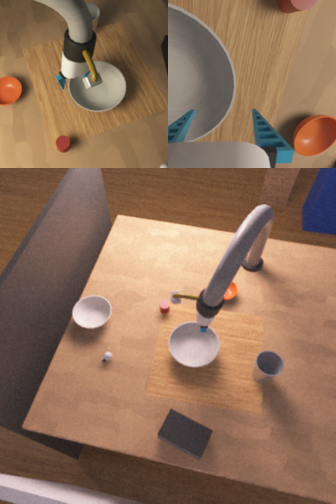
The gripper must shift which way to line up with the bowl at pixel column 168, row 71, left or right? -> Left
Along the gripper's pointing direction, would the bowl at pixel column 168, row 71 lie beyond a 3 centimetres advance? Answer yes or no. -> Yes
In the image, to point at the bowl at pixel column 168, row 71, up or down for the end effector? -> Up
